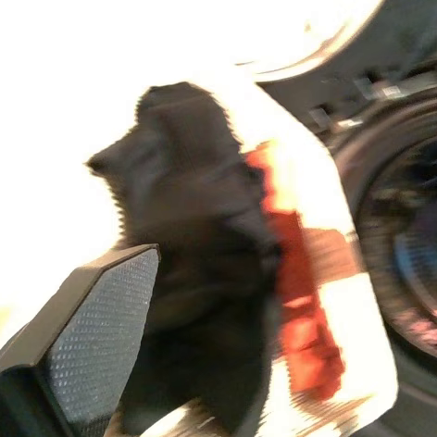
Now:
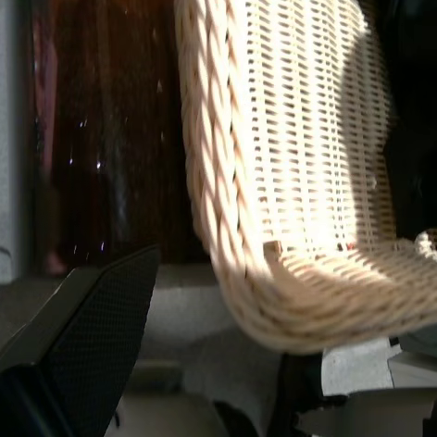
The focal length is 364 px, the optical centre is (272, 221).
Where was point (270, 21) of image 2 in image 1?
out of view
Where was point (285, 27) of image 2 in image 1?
out of view
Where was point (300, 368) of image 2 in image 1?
out of view
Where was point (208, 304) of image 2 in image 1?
out of view
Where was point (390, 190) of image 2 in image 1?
hidden
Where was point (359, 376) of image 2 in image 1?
out of view
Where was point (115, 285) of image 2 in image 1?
on the gripper
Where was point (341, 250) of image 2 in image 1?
out of view
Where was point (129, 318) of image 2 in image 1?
on the gripper
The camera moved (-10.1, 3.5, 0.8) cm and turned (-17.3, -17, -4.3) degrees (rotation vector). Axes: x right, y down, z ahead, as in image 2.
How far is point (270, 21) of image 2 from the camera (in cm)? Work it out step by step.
Match in image 1: out of view, so can't triangulate
Depth ≈ 18.4 cm
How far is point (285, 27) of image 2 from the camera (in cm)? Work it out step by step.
Match in image 1: out of view, so can't triangulate
Depth ≈ 19.1 cm
